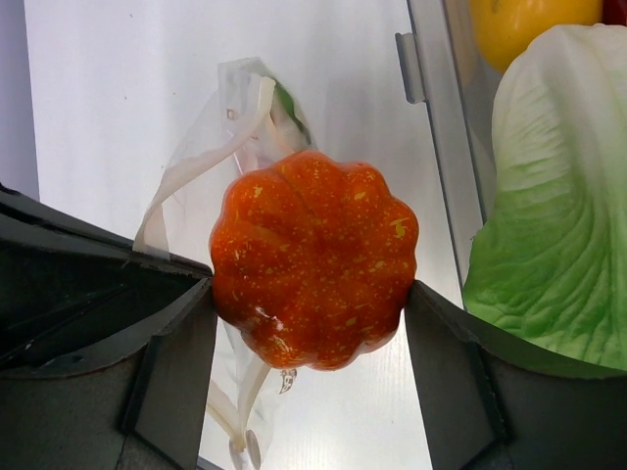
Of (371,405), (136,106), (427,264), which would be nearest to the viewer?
(427,264)

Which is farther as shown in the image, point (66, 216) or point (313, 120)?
point (313, 120)

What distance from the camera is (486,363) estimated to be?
0.253 ft

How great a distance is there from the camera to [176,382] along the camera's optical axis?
0.322 feet

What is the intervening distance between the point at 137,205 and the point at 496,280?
0.423 m

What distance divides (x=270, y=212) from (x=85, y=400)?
7.2 centimetres

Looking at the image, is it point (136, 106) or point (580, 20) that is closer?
point (580, 20)

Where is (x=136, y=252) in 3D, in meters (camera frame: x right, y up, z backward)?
(-0.066, -0.005, -0.140)

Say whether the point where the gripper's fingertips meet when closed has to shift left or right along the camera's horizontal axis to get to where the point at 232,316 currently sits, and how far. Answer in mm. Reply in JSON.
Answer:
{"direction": "left", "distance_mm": 26}

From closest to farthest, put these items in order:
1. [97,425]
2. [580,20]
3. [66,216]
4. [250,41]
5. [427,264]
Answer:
1. [97,425]
2. [66,216]
3. [580,20]
4. [427,264]
5. [250,41]

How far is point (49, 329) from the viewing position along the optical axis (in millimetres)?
126

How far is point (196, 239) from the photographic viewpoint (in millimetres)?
404

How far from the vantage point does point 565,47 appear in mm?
153

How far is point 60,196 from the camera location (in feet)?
1.856

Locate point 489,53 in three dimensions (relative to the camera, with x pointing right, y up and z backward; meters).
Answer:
(0.090, 0.097, -0.198)

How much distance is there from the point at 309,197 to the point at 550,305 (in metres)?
0.107

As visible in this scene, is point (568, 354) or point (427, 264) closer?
point (568, 354)

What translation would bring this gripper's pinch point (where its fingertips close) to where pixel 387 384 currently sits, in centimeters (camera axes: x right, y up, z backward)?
(5.9, -9.8, -16.1)

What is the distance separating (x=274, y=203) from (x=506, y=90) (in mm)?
128

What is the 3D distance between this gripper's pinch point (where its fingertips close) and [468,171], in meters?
0.098

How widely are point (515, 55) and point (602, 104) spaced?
0.063 meters

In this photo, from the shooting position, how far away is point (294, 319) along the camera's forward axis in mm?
122

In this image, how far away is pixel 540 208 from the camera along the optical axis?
6.26 inches

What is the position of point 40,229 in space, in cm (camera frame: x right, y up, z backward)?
(-8.6, 0.3, -11.8)

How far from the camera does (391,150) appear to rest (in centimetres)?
28.8

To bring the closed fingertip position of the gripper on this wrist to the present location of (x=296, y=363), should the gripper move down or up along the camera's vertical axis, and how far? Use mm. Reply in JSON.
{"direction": "down", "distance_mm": 23}

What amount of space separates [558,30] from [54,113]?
63.1 cm
